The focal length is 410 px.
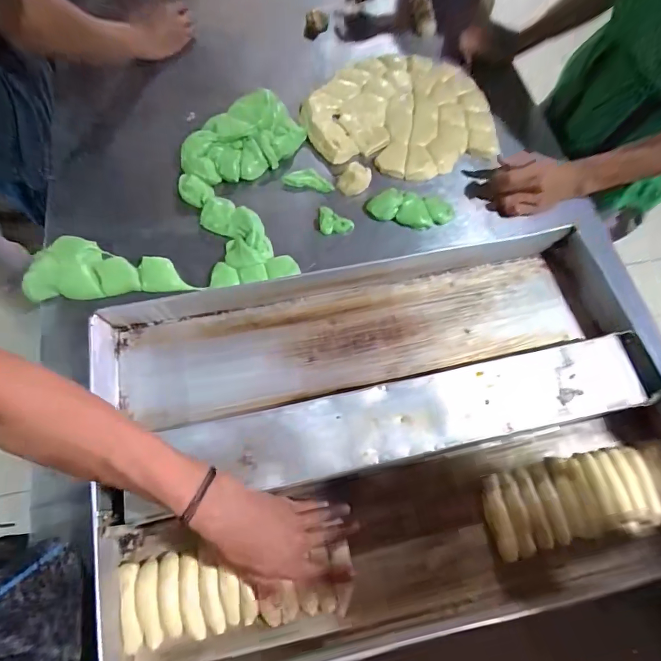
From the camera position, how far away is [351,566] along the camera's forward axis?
47.4 cm

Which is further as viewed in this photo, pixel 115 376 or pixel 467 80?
pixel 467 80

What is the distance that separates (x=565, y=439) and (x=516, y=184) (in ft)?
1.301

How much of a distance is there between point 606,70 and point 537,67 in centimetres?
14.7

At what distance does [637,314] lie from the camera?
60.0cm

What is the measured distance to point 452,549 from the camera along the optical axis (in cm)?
49.4

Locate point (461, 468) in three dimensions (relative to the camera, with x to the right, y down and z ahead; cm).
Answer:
(17.1, 18.0, 53.2)

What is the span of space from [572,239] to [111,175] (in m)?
0.830

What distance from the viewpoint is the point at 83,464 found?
1.183ft

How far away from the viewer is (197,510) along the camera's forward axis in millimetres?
366

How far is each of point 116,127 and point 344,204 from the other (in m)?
0.455

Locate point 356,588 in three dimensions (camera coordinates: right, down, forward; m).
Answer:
(0.030, 0.299, 0.473)

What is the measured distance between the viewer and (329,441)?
0.479 metres

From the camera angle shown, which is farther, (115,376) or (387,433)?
(115,376)

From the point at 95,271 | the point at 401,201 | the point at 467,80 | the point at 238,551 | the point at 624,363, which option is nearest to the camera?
the point at 238,551

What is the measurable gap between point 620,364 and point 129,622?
26.06 inches

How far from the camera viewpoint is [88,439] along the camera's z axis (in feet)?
1.175

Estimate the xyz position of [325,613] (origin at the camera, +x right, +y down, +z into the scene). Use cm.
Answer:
(-0.6, 31.7, 45.9)

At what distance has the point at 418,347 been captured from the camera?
0.596 m

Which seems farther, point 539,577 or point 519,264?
point 519,264

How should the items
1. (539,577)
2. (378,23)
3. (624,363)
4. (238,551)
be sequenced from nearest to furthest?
(238,551) < (539,577) < (624,363) < (378,23)

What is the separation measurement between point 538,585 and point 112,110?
38.35 inches

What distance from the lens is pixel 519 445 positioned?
543 mm
